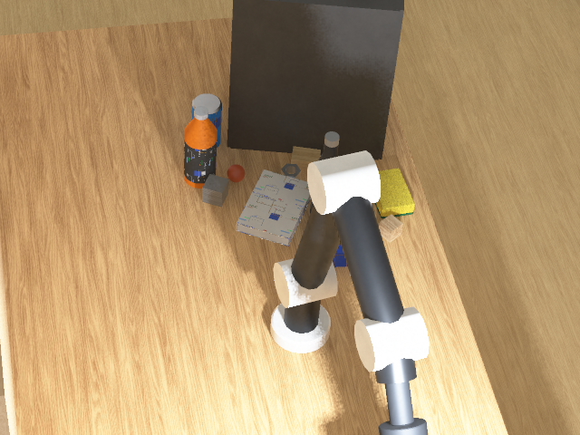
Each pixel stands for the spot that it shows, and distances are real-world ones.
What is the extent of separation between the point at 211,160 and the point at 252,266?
0.858 ft

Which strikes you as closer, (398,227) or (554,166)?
(398,227)

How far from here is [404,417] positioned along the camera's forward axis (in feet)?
8.391

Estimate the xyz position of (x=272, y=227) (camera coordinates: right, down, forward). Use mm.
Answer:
(-37, 22, 3187)

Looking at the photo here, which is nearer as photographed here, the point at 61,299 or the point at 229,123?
the point at 61,299

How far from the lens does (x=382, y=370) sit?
2.544 m

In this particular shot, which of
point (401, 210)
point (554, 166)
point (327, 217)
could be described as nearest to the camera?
point (327, 217)

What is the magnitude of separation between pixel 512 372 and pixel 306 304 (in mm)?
1132

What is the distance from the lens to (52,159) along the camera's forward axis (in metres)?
3.320

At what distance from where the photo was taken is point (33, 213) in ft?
10.521

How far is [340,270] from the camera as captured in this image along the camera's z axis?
3150mm

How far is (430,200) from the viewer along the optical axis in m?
4.287

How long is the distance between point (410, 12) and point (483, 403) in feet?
7.135

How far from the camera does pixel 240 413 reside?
288.7cm

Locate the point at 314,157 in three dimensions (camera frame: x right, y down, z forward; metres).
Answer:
(0.055, -0.134, 3.341)

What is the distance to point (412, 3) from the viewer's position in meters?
4.887

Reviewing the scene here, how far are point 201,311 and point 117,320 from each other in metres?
0.171

